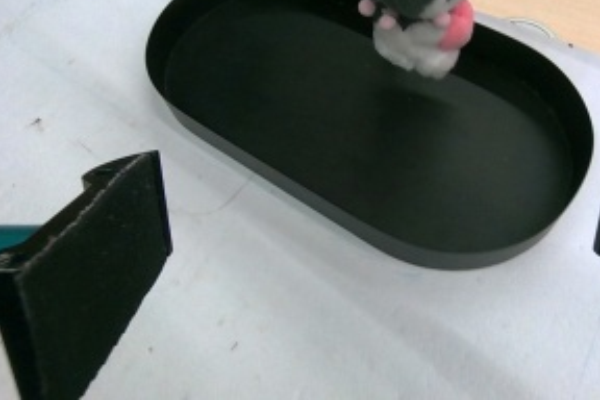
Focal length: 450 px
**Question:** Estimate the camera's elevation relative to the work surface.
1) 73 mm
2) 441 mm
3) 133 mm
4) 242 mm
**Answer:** 4)

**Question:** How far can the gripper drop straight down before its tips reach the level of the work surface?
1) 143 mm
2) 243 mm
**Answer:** 1)

